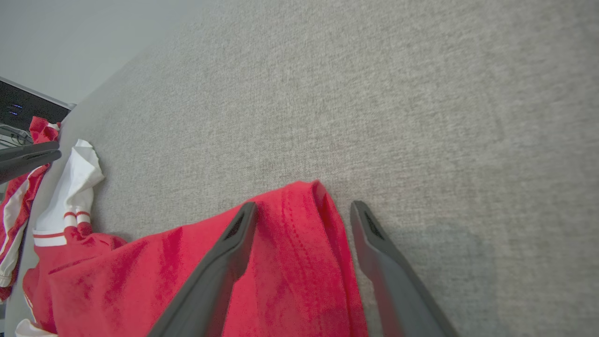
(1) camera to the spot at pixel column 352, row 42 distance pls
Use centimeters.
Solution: 11.7 centimeters
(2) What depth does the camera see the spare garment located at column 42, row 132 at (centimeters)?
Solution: 37.4 centimeters
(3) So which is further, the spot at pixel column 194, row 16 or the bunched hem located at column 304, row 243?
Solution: the spot at pixel column 194, row 16
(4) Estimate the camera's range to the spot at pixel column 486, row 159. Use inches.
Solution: 3.0 inches
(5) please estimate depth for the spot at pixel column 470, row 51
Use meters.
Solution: 0.088 meters
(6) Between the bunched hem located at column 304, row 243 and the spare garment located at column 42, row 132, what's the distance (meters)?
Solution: 0.535 meters
